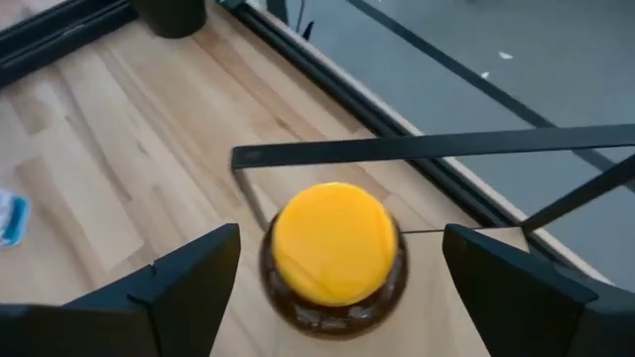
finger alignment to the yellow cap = 0.1 inches to the left; 0.2 inches down
